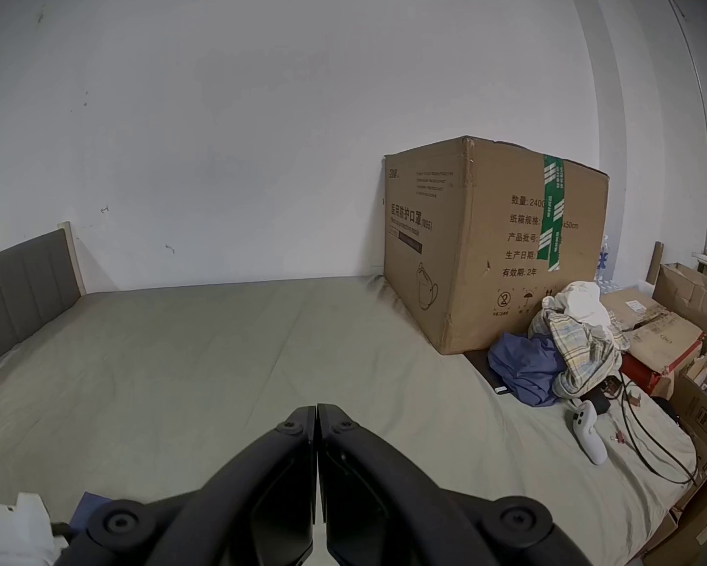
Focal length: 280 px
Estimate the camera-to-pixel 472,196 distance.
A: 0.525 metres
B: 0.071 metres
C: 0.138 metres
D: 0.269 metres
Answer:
A
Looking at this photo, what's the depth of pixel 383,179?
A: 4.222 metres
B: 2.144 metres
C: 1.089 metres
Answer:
C
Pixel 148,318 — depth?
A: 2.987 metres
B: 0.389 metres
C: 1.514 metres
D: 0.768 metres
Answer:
D
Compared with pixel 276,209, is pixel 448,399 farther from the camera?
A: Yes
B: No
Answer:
B
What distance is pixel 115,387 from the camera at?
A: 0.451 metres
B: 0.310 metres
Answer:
A
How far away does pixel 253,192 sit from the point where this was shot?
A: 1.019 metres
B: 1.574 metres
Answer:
A
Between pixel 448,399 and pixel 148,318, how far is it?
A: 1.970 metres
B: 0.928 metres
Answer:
B
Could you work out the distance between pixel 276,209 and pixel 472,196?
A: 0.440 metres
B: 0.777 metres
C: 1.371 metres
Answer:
B
